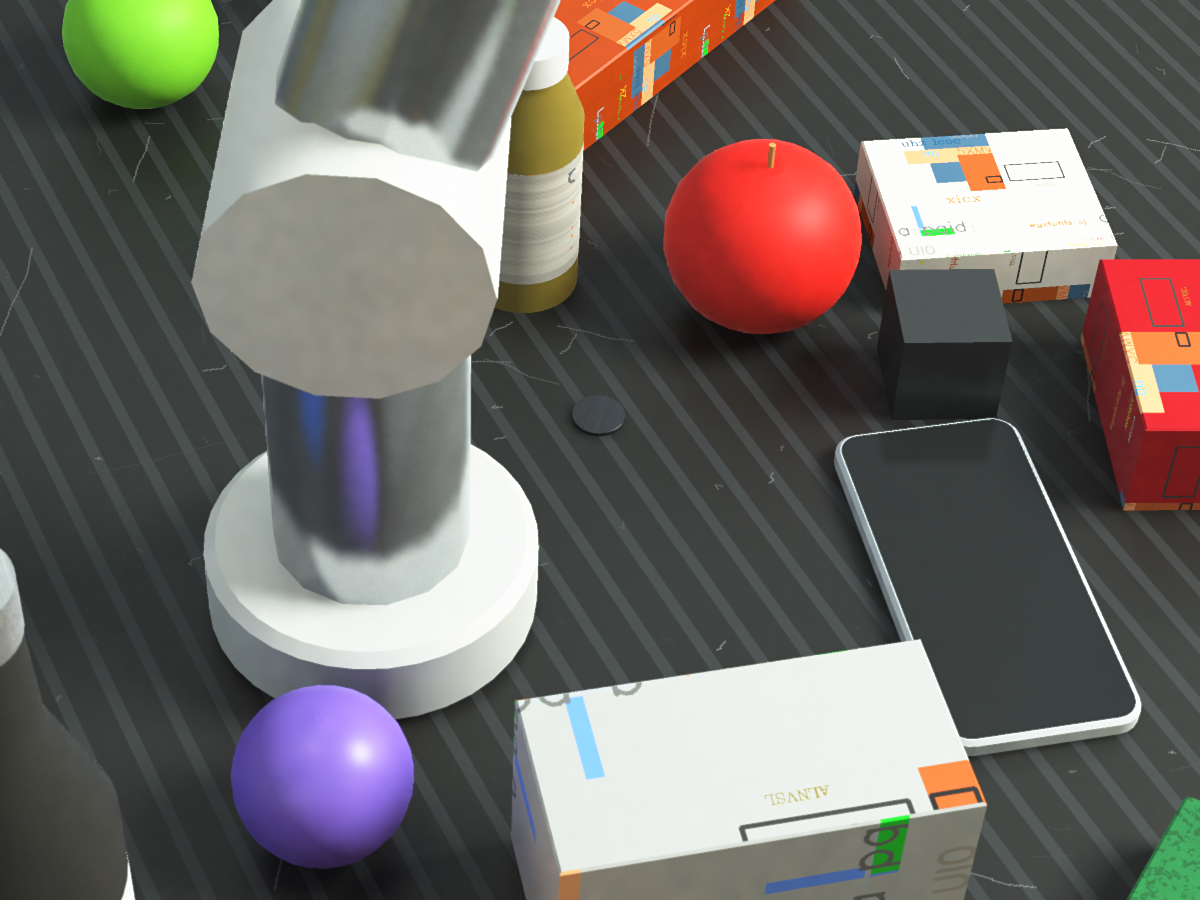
closest to cam between the box at (749, 785) and the coin at (598, 415)?
The box is closer to the camera.
How far off is the block at (943, 344) from the coin at (598, 415)? No need to be exact.
I'd say 13 centimeters.
Okay, how far behind pixel (494, 214) does pixel (184, 283) sit? No need to be exact.
Around 26 centimeters, I think.
camera to the block at (943, 344) distance pls
No need to be exact.
Maybe 94 centimeters.
Say the depth of pixel (392, 623). No need to be exact.
About 84 centimeters from the camera.
